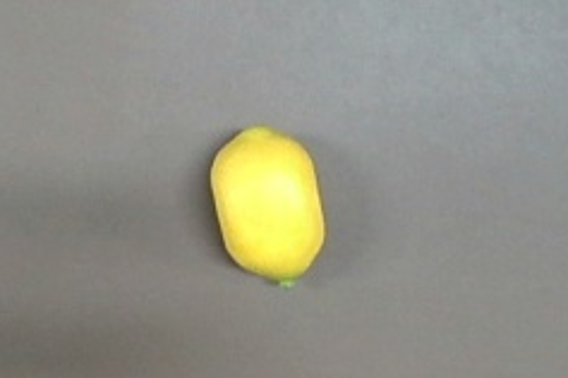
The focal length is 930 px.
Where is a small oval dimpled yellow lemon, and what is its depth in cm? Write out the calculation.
Location: (262, 168)
Edges: (253, 127), (285, 286)
Size in pixels = √((285 - 253)² + (286 - 127)²) = 162 px
Physical size ≈ 9.0 cm
Depth = focal length × physical size / size in pixels = 930 × 9.0 / 162 = 51.7 cm
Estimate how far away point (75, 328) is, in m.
0.558
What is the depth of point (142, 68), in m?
0.534
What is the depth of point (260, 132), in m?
0.498
